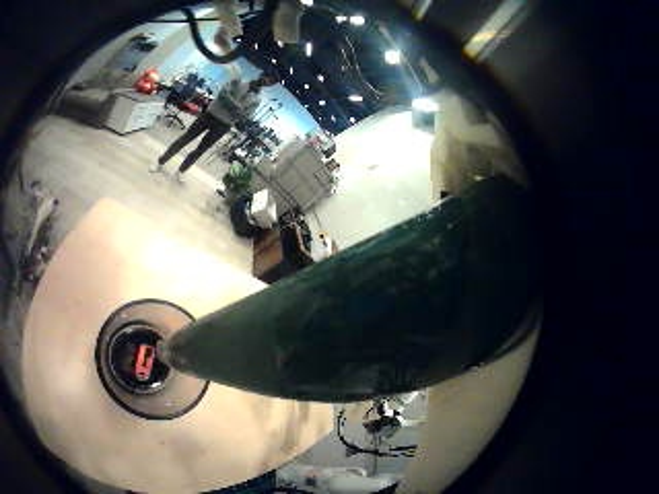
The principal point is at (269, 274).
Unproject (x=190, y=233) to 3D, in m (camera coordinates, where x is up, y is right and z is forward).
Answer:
(0.409, -0.791, 1.434)

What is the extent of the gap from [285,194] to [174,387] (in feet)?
7.696

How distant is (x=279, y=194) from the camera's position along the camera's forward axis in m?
2.064

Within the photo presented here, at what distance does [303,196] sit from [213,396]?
2.439m

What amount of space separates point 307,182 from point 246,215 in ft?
3.336

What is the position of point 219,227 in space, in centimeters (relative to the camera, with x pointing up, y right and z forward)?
(57.7, -61.0, 181.6)

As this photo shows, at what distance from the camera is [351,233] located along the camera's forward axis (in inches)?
63.63

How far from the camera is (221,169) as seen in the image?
8.538ft

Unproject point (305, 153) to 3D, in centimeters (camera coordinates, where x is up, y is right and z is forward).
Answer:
(155.1, 47.8, 162.9)

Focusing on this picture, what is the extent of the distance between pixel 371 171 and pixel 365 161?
0.328 metres

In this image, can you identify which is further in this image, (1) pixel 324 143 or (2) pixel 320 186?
(2) pixel 320 186

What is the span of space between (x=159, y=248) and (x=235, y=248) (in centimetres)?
150.6

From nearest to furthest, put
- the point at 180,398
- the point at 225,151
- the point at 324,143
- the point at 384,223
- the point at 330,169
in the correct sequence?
the point at 180,398
the point at 384,223
the point at 324,143
the point at 330,169
the point at 225,151

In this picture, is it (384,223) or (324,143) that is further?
(324,143)

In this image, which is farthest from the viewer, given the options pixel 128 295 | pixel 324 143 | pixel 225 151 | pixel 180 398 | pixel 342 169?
pixel 225 151

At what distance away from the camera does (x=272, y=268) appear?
5.419 feet

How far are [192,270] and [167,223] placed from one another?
1181 mm

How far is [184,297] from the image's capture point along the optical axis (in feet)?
1.315

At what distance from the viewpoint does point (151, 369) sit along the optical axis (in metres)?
0.200

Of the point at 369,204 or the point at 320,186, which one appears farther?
the point at 320,186

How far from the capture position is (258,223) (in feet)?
6.291

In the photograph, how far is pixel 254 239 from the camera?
227.7 centimetres

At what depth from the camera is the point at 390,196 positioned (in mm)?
1358
